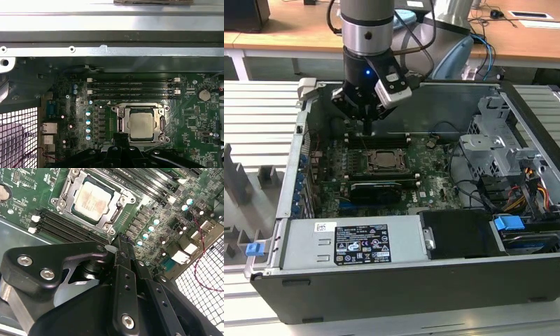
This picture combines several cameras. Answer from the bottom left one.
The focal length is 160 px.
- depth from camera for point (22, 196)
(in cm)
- Point (22, 196) lies at roughly 21.7 centimeters from the camera.
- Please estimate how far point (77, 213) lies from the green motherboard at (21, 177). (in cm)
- From point (77, 213) to the green motherboard at (21, 177) it is 8.4 centimeters.
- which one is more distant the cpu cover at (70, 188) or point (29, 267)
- Out of the cpu cover at (70, 188) and point (29, 267), the one further from the camera is the cpu cover at (70, 188).
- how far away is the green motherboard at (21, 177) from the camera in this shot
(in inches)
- The green motherboard at (21, 177) sits 8.1 inches from the camera.
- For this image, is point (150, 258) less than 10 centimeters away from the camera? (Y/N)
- N
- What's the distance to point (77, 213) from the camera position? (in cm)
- The depth of point (77, 213) is 22.5 centimeters.
